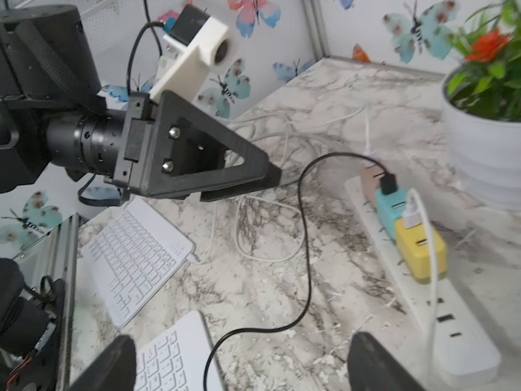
Question: If the camera pans left, does the yellow charger near column 412, row 244 leave the frame earlier or later than whatever is at the centre right now?
Answer: earlier

Question: If the image is covered over from the top downward, is the yellow charger near column 412, row 244 hidden before the white power strip near column 467, row 357?
Answer: yes

Question: One statement says the yellow charger near column 412, row 244 is right of the image centre; another says it is left. Which should be accepted, the second or the first?
Answer: the first

